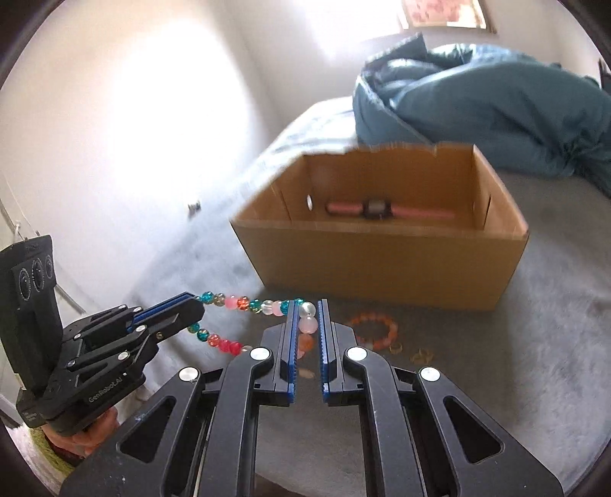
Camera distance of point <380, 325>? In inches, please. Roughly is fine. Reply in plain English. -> In camera coordinates, point <380, 325> has a depth of 9in.
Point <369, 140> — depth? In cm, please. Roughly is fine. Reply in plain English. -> Relative to the camera, point <369, 140> sits at a depth of 60cm.
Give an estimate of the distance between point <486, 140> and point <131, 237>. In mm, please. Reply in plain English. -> The distance of point <486, 140> from point <131, 237> is about 1484mm.
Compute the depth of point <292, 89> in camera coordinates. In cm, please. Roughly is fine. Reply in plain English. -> In camera coordinates, point <292, 89> has a depth of 172cm.
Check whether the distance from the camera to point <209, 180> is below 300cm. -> yes
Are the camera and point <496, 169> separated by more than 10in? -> yes
